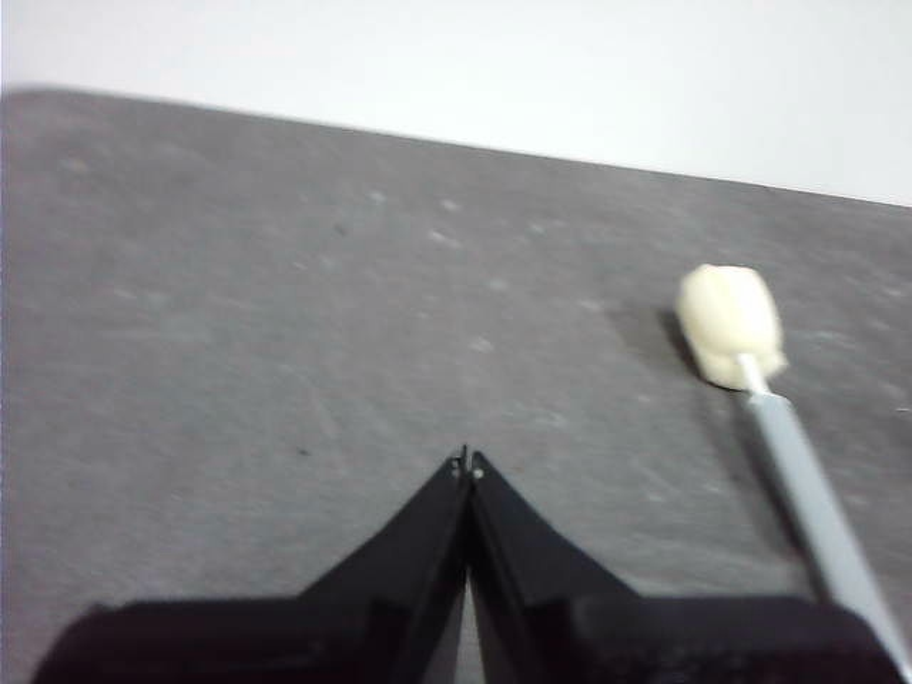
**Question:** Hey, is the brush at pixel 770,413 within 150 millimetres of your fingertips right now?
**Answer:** No

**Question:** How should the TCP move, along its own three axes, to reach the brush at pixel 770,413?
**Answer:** Right by 164 millimetres, then down by 87 millimetres, then forward by 201 millimetres

